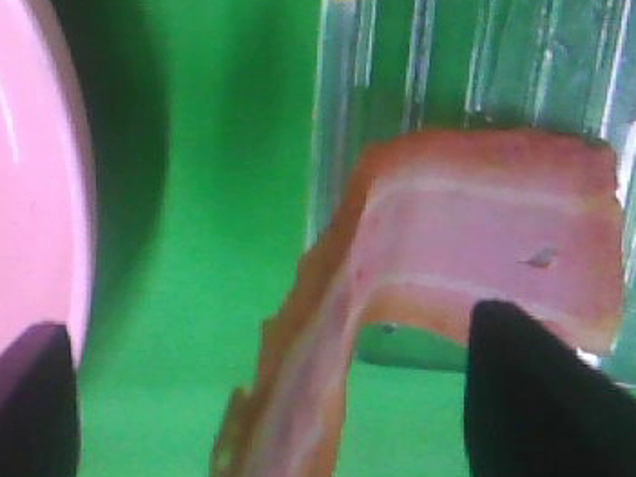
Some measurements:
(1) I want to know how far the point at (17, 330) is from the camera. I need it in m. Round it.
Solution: 0.19 m
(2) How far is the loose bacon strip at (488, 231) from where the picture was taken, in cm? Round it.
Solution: 18 cm
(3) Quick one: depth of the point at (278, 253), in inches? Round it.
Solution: 7 in
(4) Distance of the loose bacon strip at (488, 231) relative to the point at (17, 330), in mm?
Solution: 97 mm
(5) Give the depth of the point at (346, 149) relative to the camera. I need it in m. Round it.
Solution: 0.18 m
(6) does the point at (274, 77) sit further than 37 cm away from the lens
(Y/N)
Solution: N
